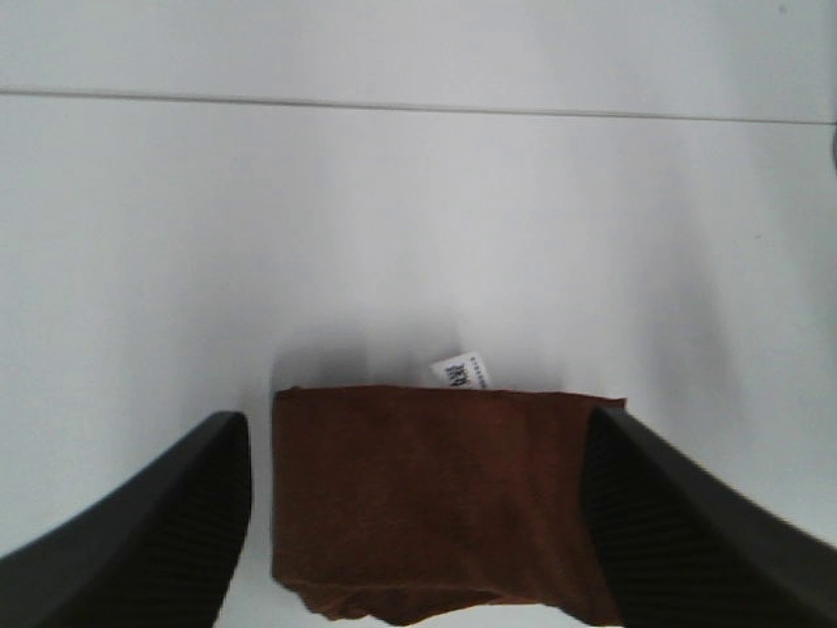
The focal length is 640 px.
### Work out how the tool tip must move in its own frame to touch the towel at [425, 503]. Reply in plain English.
Getting the fingertips onto the towel at [425, 503] requires moving 0.5 cm to the right, 9.8 cm down and 10.6 cm forward.

